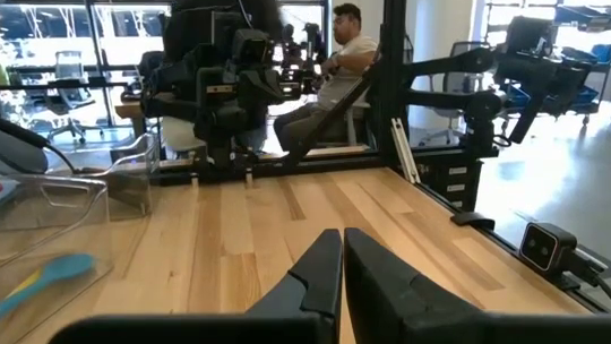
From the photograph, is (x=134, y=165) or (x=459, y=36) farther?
(x=459, y=36)

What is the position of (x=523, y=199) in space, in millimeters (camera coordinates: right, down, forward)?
(1602, 204, 2652)

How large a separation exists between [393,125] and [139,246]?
534 mm

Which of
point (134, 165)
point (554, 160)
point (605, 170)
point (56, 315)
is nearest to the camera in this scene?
point (56, 315)

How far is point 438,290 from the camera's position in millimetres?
67

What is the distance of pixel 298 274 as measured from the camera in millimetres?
73

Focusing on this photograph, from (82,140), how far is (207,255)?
423.9cm

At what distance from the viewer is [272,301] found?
0.205ft

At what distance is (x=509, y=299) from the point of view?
14.87 inches

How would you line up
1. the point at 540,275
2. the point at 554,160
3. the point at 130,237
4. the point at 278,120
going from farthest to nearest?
1. the point at 554,160
2. the point at 278,120
3. the point at 130,237
4. the point at 540,275

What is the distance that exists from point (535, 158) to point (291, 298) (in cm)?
414.9

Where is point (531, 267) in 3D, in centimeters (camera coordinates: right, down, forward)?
(26.9, 11.4, 42.6)

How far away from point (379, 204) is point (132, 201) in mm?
406

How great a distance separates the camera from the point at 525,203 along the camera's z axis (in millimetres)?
2588

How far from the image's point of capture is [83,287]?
16.41 inches

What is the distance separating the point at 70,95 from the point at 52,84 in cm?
18.7

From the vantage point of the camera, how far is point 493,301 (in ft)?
1.235

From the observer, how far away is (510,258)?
452 mm

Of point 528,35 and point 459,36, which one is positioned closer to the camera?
point 528,35

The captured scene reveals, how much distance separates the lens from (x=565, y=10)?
403.4 centimetres

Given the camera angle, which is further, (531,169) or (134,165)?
(531,169)

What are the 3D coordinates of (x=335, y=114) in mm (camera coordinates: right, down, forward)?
(61, -116, 752)

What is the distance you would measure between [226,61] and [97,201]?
0.309 meters
